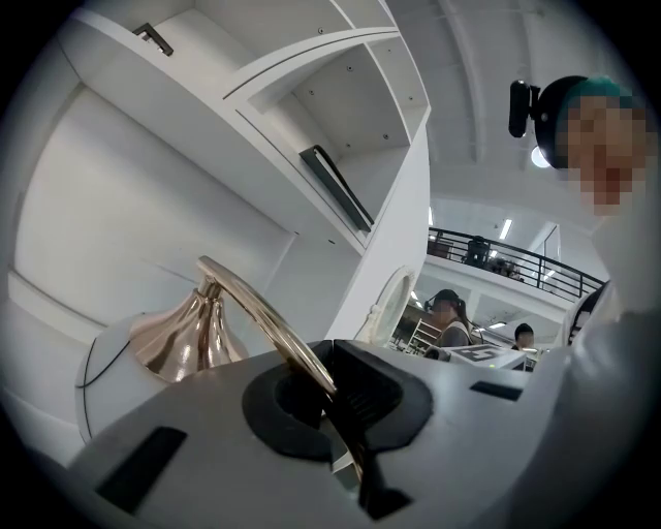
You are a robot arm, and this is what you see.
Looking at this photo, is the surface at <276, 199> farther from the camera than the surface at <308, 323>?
No.

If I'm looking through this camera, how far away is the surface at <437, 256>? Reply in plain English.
Measured from the camera, the surface at <437, 256> is 3.414 metres away.

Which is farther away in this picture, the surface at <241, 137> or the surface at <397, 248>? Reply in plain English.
For the surface at <241, 137> versus the surface at <397, 248>, the deeper object is the surface at <397, 248>.

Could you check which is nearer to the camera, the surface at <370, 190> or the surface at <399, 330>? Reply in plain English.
The surface at <370, 190> and the surface at <399, 330> differ in depth, and the closer of them is the surface at <370, 190>.

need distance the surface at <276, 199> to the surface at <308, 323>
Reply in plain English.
The distance separating the surface at <276, 199> and the surface at <308, 323> is roughly 0.238 metres.

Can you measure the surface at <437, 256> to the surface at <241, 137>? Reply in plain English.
From the surface at <437, 256> to the surface at <241, 137> it is 4.259 metres.

